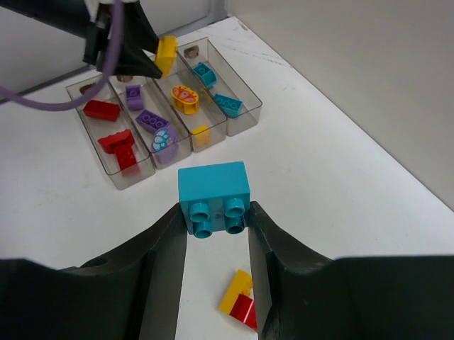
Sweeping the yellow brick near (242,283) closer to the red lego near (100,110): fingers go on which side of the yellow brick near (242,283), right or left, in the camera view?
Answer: Right
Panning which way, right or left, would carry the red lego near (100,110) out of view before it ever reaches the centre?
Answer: Right
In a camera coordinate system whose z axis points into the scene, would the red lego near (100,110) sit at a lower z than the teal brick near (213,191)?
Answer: No
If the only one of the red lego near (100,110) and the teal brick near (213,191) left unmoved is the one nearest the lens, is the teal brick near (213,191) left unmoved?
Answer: Yes
